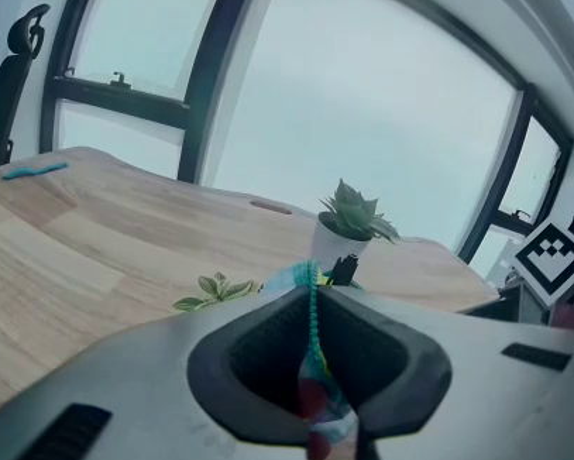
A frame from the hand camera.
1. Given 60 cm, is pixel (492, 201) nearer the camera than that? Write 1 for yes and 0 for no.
0
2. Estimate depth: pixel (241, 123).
approximately 83.2 cm
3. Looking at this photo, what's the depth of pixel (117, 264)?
approximately 27.3 cm
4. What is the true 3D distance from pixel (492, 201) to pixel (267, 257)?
approximately 141.7 cm
